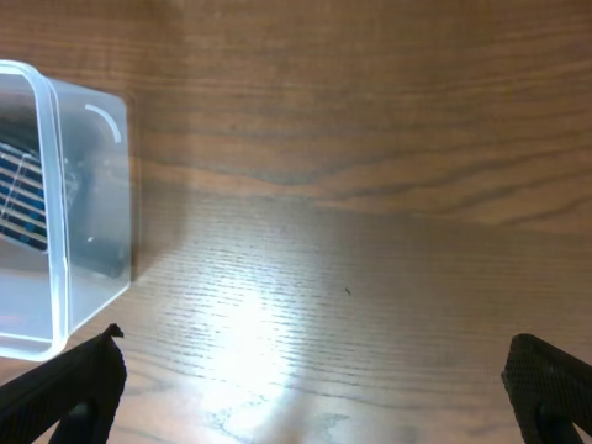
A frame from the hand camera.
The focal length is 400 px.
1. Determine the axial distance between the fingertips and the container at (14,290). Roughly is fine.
23 centimetres.
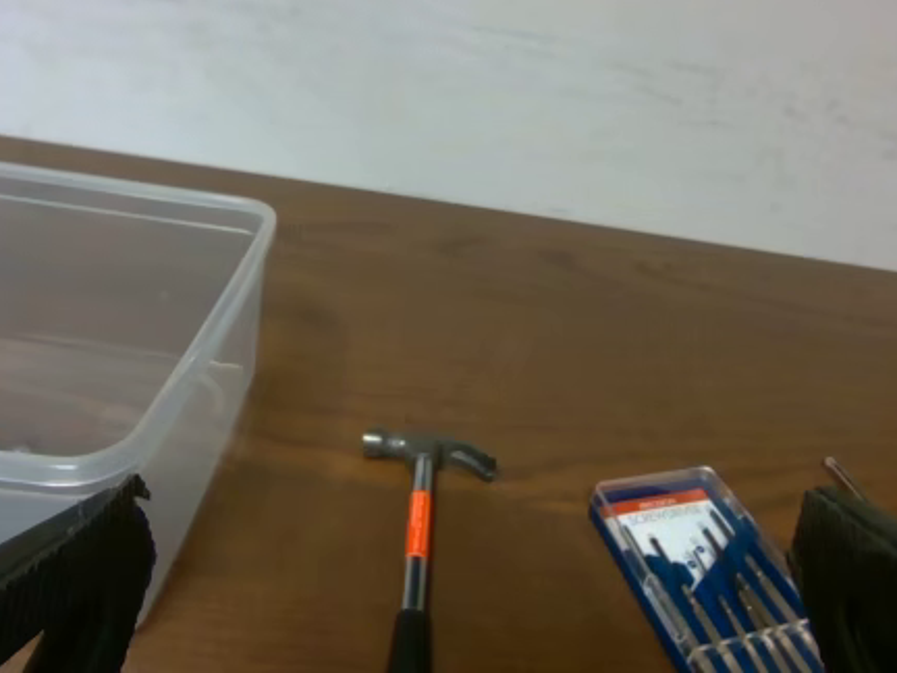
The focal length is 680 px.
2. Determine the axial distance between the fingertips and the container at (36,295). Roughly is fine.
25 centimetres.
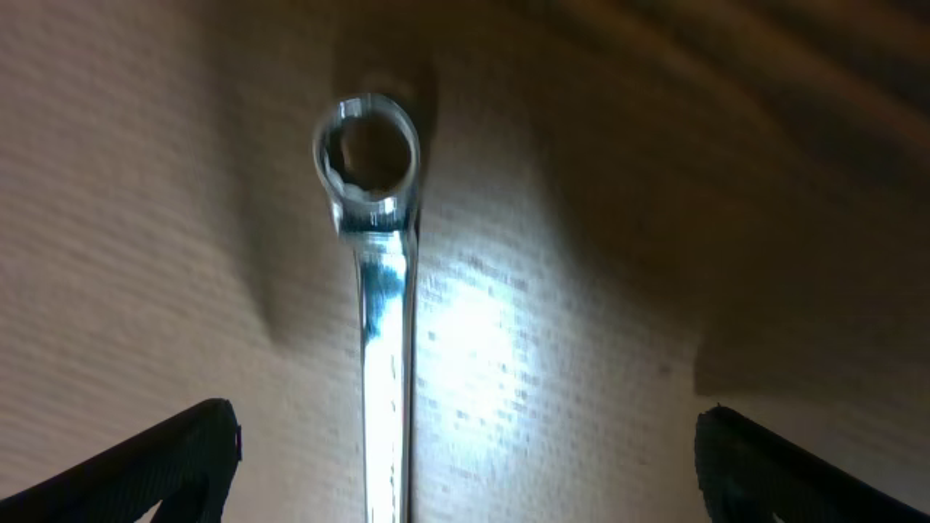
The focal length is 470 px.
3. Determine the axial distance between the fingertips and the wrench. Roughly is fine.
2 centimetres.
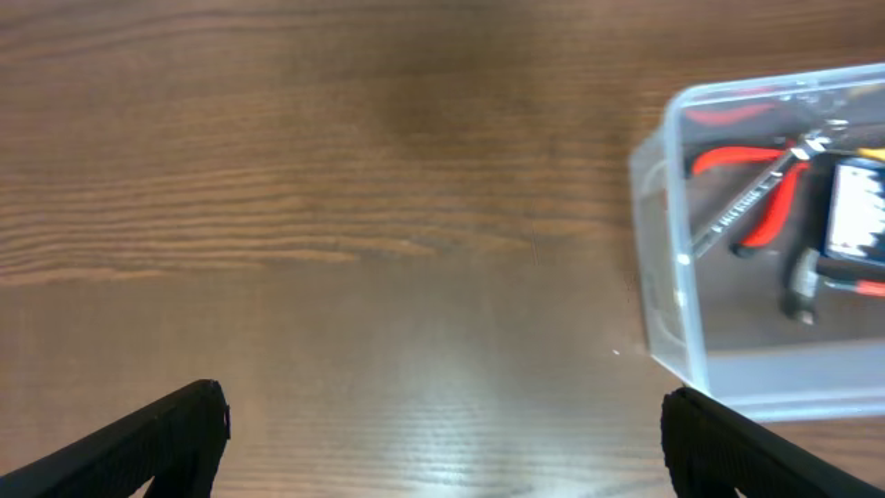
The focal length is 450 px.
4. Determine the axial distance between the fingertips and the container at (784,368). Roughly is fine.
19 centimetres.
